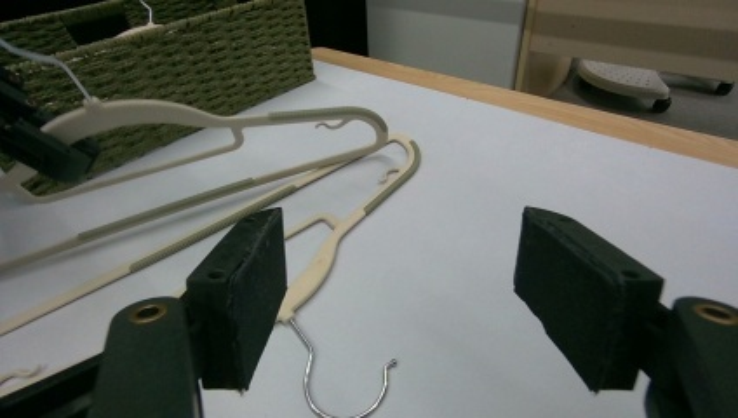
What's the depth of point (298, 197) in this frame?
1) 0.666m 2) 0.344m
2
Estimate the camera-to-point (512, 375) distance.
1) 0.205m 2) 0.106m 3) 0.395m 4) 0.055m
1
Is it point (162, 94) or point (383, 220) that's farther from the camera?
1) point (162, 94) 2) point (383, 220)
1
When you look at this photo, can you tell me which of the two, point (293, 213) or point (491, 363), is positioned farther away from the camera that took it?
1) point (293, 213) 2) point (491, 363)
1
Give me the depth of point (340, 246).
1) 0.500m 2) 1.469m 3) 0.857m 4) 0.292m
4
